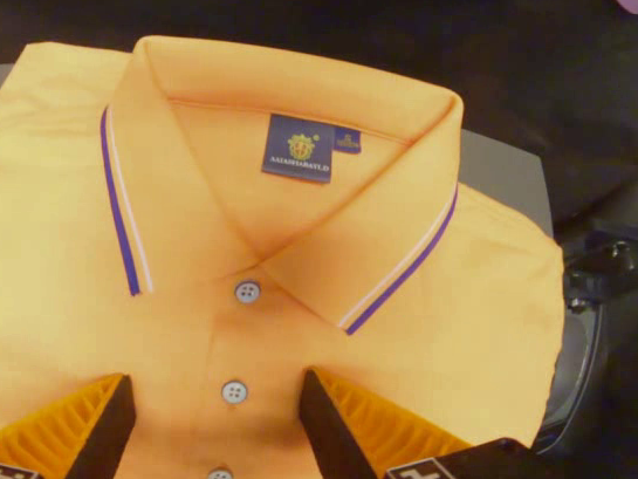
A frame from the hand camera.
<question>am i right that the spot at pixel (350, 450) is further from camera than the shirt seen at (22, 276)</question>
<answer>nope</answer>
<question>Estimate depth: the spot at pixel (350, 396).</question>
<answer>0.120 metres</answer>
<question>How far back from the lens is the spot at pixel (180, 381)?</question>
<answer>0.118 metres</answer>
<question>How distant is the shirt seen at (22, 276) from the spot at pixel (74, 80)?</question>
<answer>0.117 metres</answer>
<question>Measure how far the spot at pixel (280, 428) and the spot at pixel (180, 381) are from each other.</question>
<answer>0.042 metres</answer>
